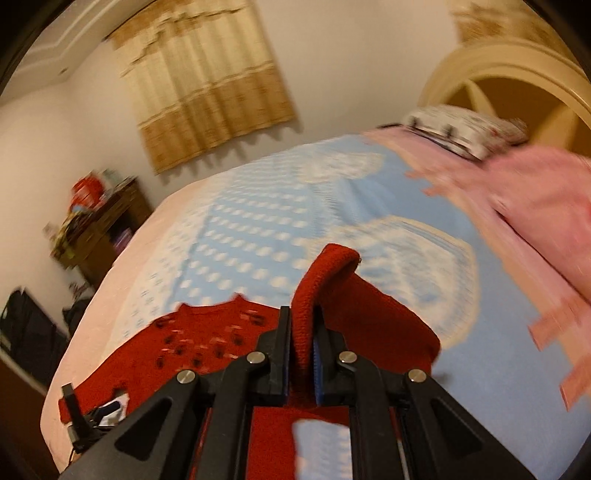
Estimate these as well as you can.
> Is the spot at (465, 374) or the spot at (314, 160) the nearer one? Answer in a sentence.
The spot at (465, 374) is closer.
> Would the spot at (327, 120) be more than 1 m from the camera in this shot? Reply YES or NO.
YES
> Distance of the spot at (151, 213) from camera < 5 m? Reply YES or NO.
YES
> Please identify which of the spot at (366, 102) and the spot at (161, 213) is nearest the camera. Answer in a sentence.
It looks like the spot at (161, 213) is nearer.
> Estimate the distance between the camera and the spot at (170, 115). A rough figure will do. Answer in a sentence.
Its depth is about 1.5 m.
